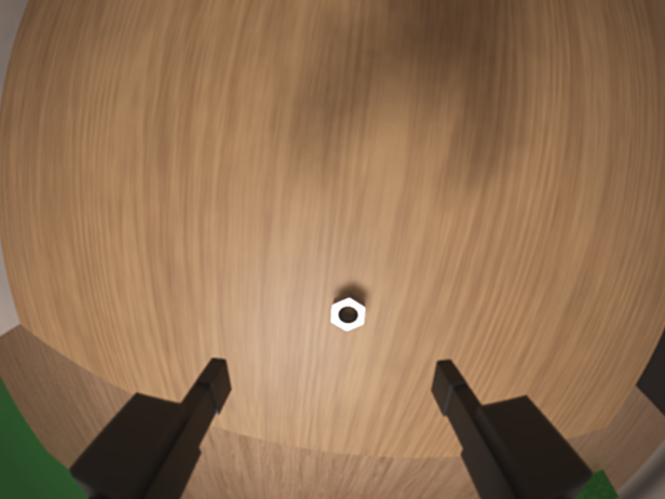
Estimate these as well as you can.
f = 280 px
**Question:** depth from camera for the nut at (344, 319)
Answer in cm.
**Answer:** about 17.3 cm

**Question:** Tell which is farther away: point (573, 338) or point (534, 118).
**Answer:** point (573, 338)

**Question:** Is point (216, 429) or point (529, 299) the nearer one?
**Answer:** point (529, 299)

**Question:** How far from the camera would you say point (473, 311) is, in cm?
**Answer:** about 17.1 cm

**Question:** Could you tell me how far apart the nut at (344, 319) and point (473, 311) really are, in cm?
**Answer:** about 8.6 cm

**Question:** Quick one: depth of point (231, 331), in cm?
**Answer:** about 18.9 cm

